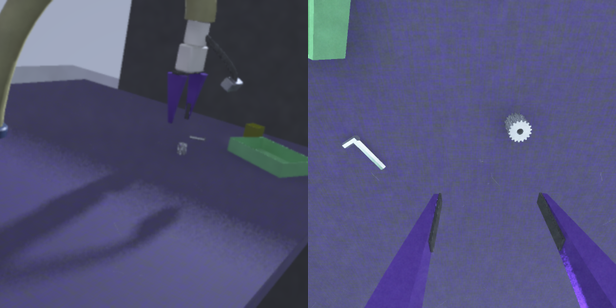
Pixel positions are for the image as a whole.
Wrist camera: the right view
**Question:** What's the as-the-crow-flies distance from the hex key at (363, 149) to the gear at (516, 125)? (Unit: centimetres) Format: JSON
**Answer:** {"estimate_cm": 15.3}

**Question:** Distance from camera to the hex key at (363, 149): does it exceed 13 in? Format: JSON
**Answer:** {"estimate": false}

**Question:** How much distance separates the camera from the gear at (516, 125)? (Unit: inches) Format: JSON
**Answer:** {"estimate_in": 5.8}

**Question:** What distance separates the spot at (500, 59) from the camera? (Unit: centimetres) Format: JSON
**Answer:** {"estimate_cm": 14.5}

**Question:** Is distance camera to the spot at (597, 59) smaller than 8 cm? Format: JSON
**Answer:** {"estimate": false}

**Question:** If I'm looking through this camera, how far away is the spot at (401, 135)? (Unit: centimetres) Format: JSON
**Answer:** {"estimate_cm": 18.5}

